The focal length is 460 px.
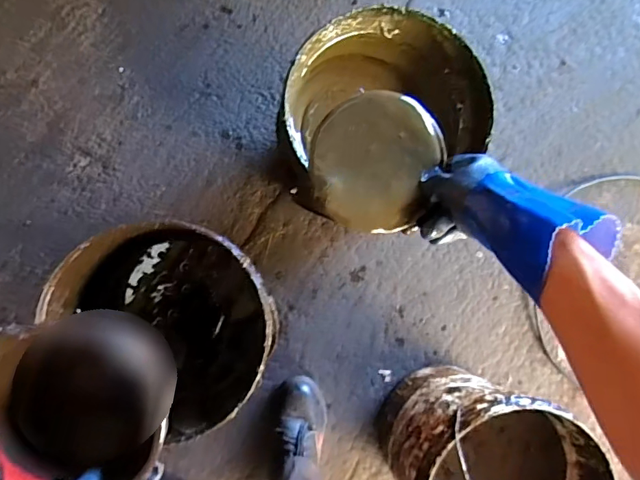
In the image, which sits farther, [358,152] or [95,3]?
[95,3]

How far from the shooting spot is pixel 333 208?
486 mm

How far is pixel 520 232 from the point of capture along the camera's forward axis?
0.387 metres

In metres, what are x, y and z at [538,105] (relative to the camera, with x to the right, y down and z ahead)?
(0.540, -0.333, 1.132)

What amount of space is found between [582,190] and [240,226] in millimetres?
840

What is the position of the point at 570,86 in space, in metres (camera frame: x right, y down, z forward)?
(0.630, -0.387, 1.153)

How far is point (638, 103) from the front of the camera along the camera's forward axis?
3.859 ft

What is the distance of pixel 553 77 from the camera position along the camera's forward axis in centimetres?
114.8

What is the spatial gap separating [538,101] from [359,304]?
26.46 inches

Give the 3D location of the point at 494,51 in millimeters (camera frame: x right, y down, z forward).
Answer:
(425, -461, 1119)

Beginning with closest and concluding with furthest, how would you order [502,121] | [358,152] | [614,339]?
1. [614,339]
2. [358,152]
3. [502,121]

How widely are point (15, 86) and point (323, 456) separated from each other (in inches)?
41.49

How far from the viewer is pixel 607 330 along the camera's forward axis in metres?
0.316

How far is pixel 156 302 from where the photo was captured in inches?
30.88

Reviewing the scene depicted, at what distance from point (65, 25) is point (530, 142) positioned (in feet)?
3.614

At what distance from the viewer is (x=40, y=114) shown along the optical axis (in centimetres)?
99.7

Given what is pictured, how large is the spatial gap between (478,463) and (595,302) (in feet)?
1.985

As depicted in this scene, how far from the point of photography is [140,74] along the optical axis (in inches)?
40.13

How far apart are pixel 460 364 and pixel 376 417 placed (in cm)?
23.3

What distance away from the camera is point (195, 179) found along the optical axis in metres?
1.015

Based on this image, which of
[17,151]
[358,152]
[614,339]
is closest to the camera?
[614,339]

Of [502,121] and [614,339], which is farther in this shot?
[502,121]

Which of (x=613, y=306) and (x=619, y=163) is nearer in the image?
(x=613, y=306)
